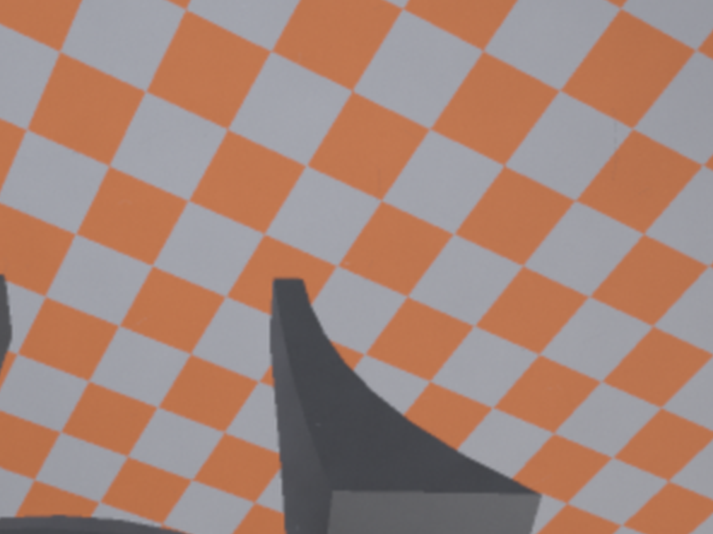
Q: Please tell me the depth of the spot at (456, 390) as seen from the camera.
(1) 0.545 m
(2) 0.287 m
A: 1
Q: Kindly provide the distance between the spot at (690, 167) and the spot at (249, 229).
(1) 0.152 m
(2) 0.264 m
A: 2
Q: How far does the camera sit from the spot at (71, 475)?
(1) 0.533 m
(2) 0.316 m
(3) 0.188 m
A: 1
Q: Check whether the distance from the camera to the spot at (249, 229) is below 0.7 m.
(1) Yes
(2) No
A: 1
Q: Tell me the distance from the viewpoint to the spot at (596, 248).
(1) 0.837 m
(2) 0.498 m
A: 2
